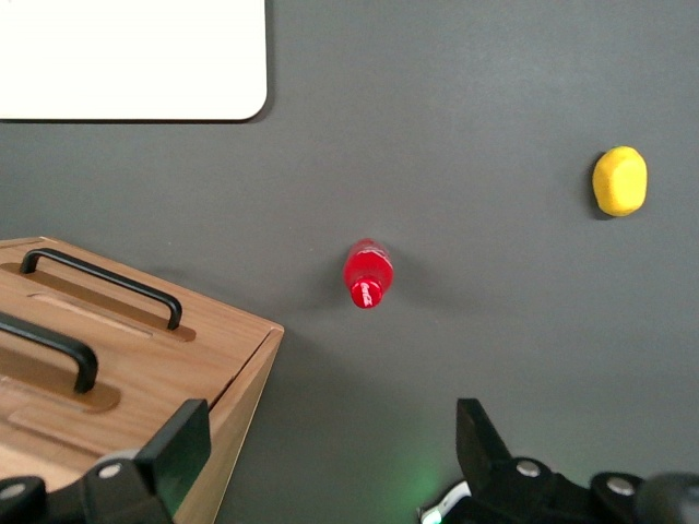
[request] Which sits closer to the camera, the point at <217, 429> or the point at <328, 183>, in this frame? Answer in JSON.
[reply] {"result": "point at <217, 429>"}
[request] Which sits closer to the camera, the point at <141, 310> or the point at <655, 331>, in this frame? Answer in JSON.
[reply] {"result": "point at <141, 310>"}
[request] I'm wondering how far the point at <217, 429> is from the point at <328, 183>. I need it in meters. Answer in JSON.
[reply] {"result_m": 0.319}
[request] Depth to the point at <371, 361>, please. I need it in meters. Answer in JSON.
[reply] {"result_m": 0.572}
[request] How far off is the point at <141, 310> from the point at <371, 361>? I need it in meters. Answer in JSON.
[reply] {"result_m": 0.293}
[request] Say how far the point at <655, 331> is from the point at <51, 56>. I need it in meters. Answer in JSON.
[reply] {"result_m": 0.843}
